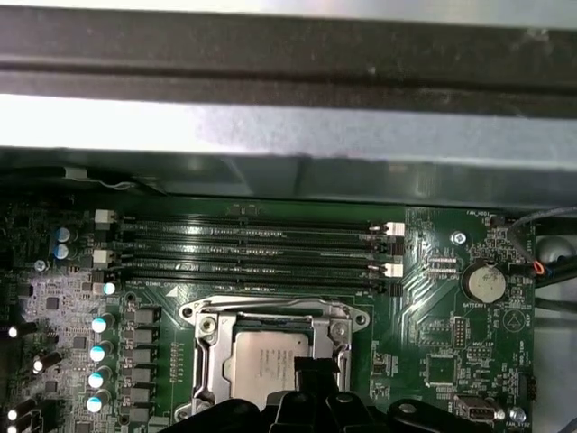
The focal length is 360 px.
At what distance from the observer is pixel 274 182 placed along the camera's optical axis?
142 millimetres

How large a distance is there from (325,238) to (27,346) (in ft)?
0.569

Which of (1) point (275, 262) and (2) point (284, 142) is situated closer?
(2) point (284, 142)

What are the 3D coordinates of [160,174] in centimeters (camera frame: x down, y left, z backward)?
(-2.1, 5.7, -16.0)

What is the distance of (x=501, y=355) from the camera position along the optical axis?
19.4 cm

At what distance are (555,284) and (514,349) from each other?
0.051 m

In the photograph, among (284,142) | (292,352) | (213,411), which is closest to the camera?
(284,142)

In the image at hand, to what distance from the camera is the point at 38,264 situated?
19.3 cm

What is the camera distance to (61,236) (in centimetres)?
18.8

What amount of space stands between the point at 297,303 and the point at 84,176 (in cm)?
12.0

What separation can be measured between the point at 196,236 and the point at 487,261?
0.157 meters

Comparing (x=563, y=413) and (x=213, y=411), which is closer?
(x=213, y=411)

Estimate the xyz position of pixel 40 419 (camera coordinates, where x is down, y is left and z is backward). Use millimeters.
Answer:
(103, 129, -184)

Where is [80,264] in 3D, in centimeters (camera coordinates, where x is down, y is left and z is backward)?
(2.4, 11.5, -19.5)

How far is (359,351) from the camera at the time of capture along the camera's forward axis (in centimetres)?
19.3

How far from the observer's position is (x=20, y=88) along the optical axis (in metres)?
0.047

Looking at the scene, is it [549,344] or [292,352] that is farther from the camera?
[549,344]

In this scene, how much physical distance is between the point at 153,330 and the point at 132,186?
7.7 centimetres

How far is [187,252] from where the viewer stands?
19.4 cm

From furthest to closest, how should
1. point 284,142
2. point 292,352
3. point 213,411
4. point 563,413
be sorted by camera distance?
point 563,413 → point 292,352 → point 213,411 → point 284,142

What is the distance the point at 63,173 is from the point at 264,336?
0.121m

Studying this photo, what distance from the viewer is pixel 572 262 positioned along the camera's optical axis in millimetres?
203

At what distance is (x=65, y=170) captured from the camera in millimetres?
150
